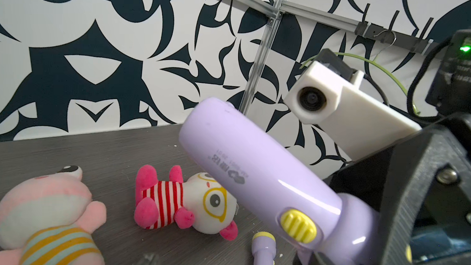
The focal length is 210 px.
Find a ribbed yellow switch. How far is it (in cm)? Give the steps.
Pixel: (299, 225)
Edge pixels: (285, 212), (312, 240)
Apparent span = √((312 - 285)² + (240 - 212)²) = 39 px
Real span ≈ 1.7 cm
Depth = focal length · real span / apparent span = 210 · 1.7 / 39 = 9.2 cm
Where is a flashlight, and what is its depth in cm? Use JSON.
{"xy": [266, 177], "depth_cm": 10.0}
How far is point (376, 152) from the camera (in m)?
0.151
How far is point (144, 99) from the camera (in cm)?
63.7
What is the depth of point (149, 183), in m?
0.382
